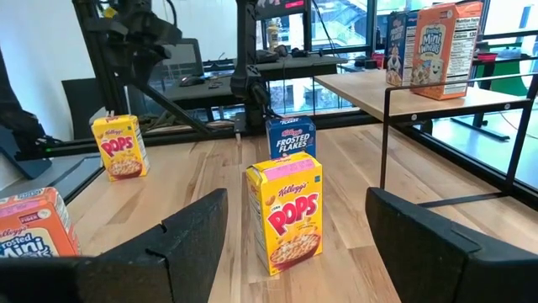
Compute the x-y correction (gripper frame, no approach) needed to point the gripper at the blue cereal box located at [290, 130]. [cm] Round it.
Right 1 cm, then down 6 cm.
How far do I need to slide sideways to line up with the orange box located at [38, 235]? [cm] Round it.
Left 24 cm.
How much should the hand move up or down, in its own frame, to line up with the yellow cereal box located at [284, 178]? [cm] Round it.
Down 6 cm.
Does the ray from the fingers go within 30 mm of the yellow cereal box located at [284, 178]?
No.
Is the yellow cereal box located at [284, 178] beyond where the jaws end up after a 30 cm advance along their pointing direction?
No.
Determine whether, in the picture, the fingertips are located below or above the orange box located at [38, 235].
Above.
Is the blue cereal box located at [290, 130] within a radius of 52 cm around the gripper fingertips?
Yes.
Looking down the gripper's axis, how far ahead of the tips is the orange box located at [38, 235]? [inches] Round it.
About 5 in.
